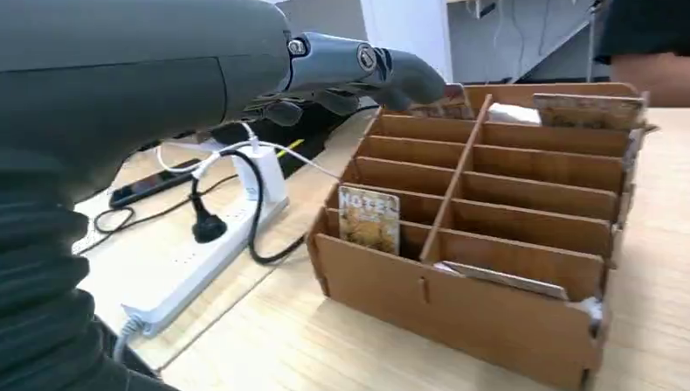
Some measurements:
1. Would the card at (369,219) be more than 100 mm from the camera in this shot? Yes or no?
Yes
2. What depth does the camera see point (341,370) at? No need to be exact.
Roughly 264 mm
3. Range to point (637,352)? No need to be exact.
Roughly 224 mm
